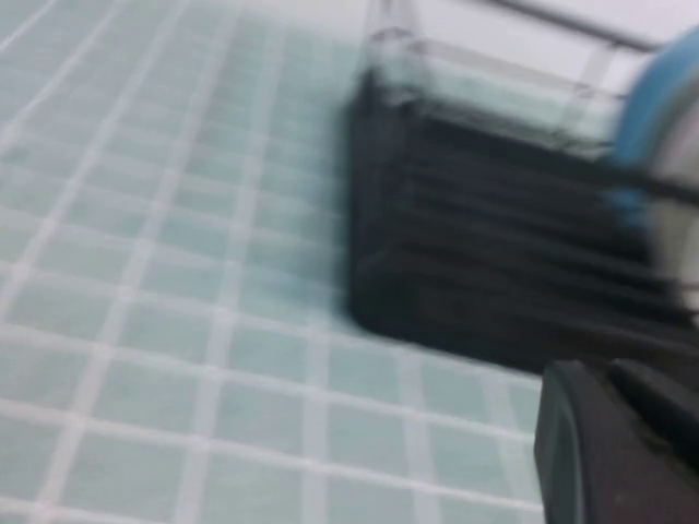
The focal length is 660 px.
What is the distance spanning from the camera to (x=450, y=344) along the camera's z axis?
1.212ft

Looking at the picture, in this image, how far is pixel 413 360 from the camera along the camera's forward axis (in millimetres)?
358

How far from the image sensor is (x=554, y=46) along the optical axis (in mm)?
774

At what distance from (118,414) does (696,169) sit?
1.140ft

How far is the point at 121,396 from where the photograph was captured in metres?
0.292

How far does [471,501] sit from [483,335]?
106mm

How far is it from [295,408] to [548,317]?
163 mm

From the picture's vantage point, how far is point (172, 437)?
0.281 m

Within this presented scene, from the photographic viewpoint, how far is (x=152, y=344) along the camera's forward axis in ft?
1.052

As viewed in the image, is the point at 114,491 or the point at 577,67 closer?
the point at 114,491

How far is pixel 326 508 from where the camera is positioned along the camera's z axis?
10.64 inches

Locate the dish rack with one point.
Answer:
(492, 263)

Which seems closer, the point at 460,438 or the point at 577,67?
the point at 460,438

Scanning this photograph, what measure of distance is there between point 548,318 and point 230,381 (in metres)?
0.186

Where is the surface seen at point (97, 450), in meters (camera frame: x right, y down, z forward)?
(-0.098, 0.072, 0.268)

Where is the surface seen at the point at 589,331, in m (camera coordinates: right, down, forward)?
(0.141, 0.035, 0.380)

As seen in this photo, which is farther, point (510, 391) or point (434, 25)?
point (434, 25)

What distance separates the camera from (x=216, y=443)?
284 millimetres
